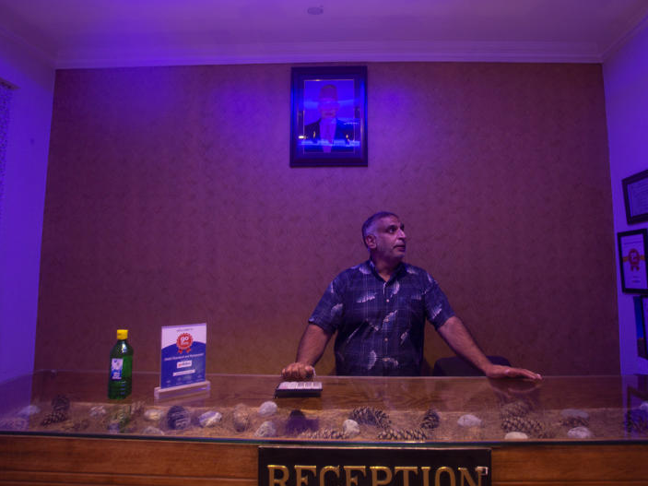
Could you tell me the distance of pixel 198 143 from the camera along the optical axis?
9.69ft

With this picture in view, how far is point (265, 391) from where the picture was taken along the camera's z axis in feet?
4.61

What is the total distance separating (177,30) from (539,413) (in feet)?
9.71

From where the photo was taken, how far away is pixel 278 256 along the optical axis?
285 cm

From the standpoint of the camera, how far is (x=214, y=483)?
1038 mm

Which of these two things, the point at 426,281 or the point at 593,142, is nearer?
the point at 426,281

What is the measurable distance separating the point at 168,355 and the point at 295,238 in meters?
1.59

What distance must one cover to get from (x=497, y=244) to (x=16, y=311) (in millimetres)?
3379

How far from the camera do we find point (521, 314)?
8.75ft

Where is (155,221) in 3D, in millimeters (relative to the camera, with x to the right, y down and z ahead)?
(-1228, -159, 2952)

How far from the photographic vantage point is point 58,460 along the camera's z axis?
42.7 inches

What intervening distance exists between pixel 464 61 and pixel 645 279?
190 cm

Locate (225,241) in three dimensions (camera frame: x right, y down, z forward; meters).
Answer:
(-0.71, -0.02, 2.89)

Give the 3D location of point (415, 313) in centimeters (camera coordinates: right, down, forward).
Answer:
(52, 40, 221)

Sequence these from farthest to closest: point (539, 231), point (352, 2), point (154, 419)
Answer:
1. point (539, 231)
2. point (352, 2)
3. point (154, 419)

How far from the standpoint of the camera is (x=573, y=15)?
2.34 m

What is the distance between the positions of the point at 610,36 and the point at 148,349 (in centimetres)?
389

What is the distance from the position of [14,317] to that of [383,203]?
2.67m

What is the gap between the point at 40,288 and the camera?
9.88ft

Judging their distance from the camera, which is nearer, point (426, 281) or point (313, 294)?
point (426, 281)

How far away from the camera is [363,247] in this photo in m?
2.77

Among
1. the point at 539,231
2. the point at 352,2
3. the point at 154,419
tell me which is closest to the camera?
the point at 154,419

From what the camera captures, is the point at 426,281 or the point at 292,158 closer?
the point at 426,281
